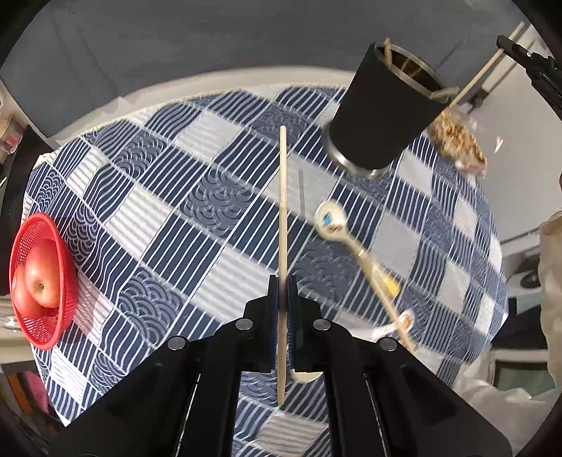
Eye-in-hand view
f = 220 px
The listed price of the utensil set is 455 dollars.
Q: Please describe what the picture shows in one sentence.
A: The picture shows a robotic gripper above a blue and white patterned cloth on which wooden utensils, a black container and a red basket holding round reddish items are placed.
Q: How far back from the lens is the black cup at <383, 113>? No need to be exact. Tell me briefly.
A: Maybe 18 centimetres.
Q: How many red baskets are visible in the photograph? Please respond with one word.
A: One
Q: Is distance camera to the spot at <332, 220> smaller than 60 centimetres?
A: yes
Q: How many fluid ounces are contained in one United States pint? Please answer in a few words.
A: 16 fluid ounces
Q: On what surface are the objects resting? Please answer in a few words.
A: A blue and white patterned tablecloth
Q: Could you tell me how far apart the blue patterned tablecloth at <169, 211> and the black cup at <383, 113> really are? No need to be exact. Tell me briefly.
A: Close to 26 centimetres.
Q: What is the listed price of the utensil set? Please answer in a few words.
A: 455 dollars
